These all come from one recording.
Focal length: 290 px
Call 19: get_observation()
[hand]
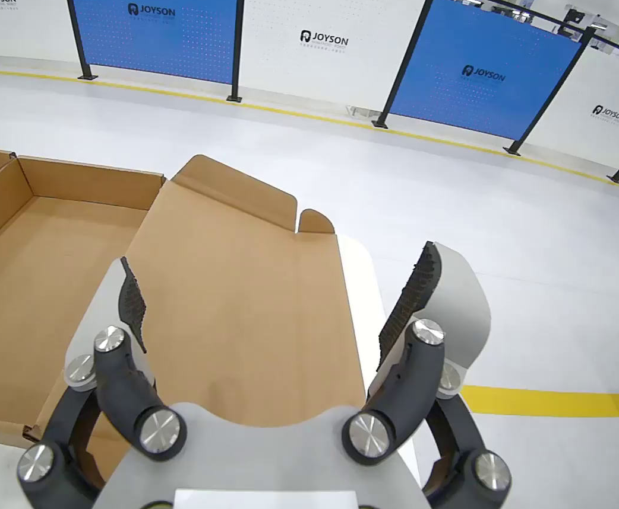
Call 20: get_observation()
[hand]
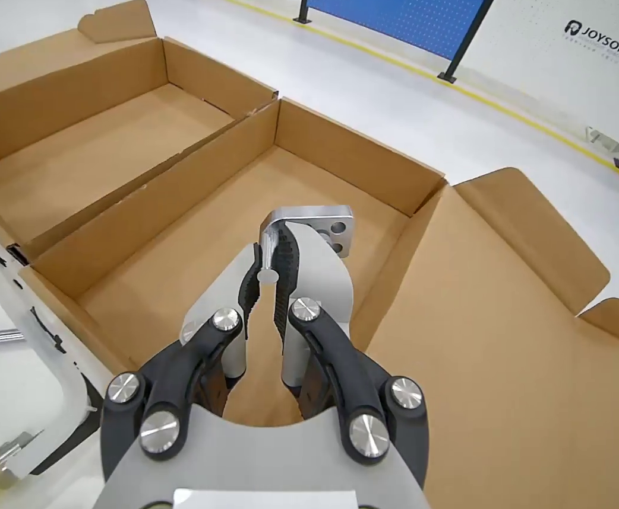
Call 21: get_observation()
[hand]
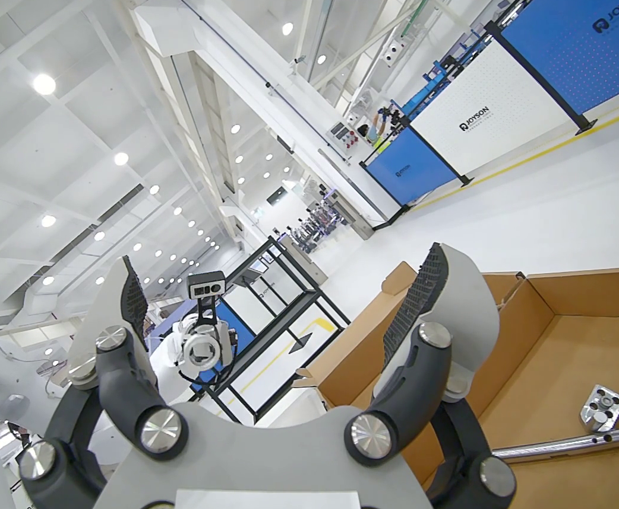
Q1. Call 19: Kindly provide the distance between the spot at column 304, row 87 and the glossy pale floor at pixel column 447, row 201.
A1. Roughly 1.39 metres in a straight line.

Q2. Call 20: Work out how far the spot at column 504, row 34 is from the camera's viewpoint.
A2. That's 1.71 metres.

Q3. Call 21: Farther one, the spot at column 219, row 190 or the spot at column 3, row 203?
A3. The spot at column 219, row 190.

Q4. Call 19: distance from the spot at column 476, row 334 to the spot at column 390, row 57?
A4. Close to 2.63 metres.

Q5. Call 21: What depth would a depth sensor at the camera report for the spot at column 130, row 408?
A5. Roughly 0.06 metres.

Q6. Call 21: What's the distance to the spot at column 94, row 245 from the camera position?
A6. Looks like 4.30 metres.

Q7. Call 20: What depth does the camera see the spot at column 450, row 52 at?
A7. About 1.90 metres.

